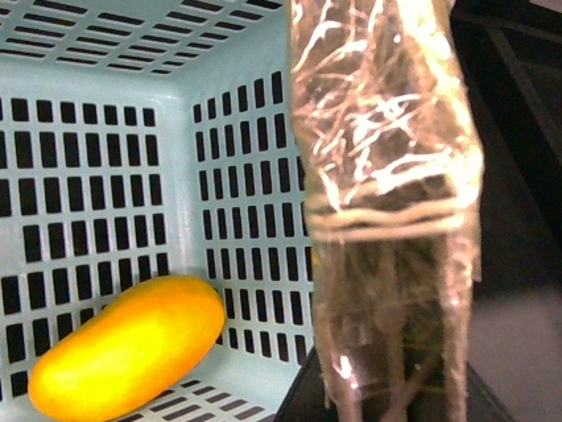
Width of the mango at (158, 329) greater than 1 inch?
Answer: yes
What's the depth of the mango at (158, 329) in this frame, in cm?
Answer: 27.6
